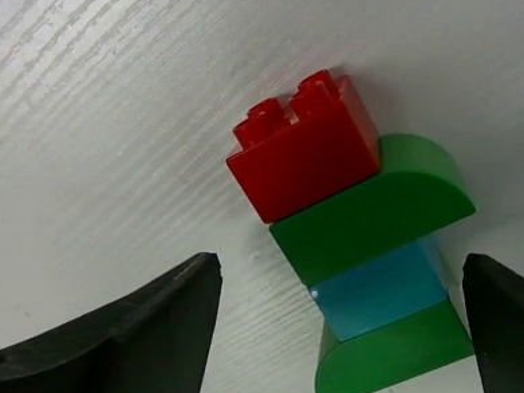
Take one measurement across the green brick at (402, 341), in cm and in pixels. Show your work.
Real size ≈ 4.0 cm
Edge pixels: (317, 370), (461, 322)
Size in the image = √((461 − 317)² + (370 − 322)²) = 152 px
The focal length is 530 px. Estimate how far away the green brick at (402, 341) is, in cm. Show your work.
Depth = focal length × real size / size in the image = 530 × 4.0 / 152 = 13.9 cm
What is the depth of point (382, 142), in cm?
14.1
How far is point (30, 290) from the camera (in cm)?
17.4
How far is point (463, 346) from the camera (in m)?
0.14
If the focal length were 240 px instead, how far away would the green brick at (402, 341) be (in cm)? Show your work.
Depth = focal length × real size / size in the image = 240 × 4.0 / 152 = 6.3 cm
